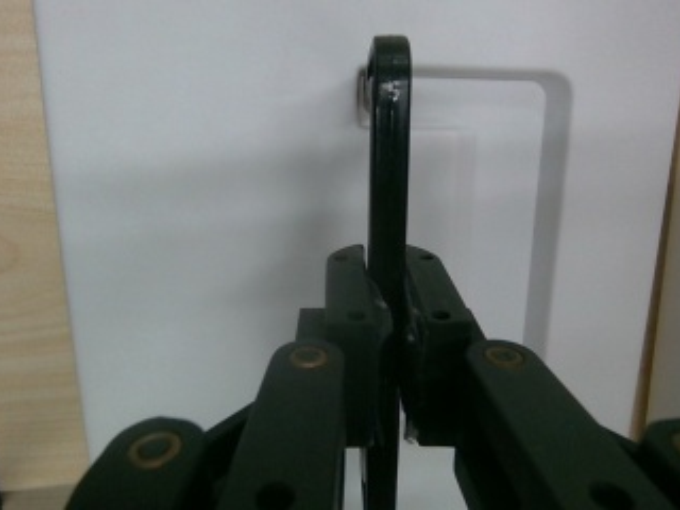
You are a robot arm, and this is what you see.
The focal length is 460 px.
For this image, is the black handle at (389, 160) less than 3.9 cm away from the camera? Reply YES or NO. NO.
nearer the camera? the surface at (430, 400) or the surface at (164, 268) The surface at (430, 400).
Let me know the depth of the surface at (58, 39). 14 cm.
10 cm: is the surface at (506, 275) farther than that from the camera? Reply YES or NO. YES.
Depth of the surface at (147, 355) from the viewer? 16 cm.
